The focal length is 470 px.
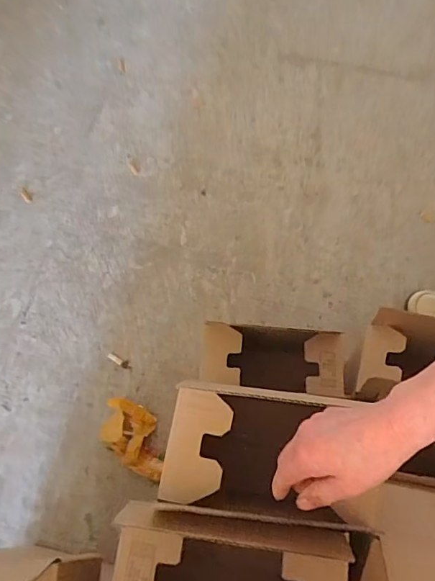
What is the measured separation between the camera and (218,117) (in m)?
1.205

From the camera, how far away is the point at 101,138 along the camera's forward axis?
1.195m

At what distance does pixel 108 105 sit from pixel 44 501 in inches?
35.70

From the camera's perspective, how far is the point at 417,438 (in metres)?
0.342

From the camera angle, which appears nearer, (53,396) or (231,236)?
(53,396)

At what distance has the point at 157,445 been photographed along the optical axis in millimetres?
878

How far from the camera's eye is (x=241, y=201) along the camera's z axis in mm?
1089

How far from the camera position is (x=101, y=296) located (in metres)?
1.022

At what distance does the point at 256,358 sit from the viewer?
3.120ft

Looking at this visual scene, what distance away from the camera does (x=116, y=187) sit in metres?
1.129

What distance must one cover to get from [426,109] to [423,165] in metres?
0.167

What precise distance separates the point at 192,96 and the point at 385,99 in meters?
0.480

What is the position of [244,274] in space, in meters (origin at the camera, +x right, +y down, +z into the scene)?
(0.060, -0.031, 1.024)

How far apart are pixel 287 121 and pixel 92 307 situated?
27.01 inches

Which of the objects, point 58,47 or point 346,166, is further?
point 58,47

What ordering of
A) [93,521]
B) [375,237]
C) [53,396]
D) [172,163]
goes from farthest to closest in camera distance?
[172,163] → [375,237] → [53,396] → [93,521]

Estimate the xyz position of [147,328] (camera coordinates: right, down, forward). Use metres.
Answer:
(-0.139, 0.080, 0.964)

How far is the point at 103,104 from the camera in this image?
4.024 ft

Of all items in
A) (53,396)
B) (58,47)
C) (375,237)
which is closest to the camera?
(53,396)

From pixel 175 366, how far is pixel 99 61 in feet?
2.734

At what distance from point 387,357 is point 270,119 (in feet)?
2.518

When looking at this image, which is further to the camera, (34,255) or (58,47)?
(58,47)

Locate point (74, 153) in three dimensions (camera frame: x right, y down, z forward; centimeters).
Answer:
(-33.1, -31.6, 117.9)
